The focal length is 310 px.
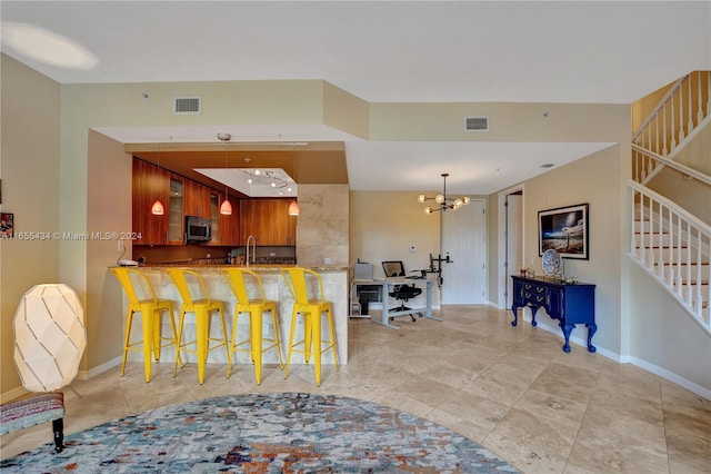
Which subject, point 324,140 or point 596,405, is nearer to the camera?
point 596,405

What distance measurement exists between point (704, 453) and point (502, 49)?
3.13 metres

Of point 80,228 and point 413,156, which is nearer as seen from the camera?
point 80,228

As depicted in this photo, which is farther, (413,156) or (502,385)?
(413,156)

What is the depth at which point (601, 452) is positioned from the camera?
2.03 meters

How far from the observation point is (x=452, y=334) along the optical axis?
465 cm

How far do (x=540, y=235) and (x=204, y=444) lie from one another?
16.5 feet

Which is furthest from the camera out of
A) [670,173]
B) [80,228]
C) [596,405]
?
[670,173]

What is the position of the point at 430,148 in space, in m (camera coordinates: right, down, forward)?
(0.89, -1.05, 3.69)

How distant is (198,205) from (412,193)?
4.16 m

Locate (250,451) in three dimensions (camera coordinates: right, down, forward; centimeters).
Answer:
(-69, 141, 205)

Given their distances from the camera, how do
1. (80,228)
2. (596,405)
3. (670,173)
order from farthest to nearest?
(670,173) > (80,228) > (596,405)

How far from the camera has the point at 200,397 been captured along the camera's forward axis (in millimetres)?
2738

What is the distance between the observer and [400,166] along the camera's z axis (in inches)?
179

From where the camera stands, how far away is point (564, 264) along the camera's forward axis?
4441 mm

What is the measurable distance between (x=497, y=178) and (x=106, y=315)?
5.71m

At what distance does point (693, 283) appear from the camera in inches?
129

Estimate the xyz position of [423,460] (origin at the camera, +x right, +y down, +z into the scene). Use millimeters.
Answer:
(428, 1396, 1951)

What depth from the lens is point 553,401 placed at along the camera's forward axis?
8.79 feet

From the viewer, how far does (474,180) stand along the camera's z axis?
5.52 m

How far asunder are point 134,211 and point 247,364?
7.69ft

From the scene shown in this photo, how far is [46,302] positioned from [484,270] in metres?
6.88

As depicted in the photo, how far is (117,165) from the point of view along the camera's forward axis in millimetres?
3504
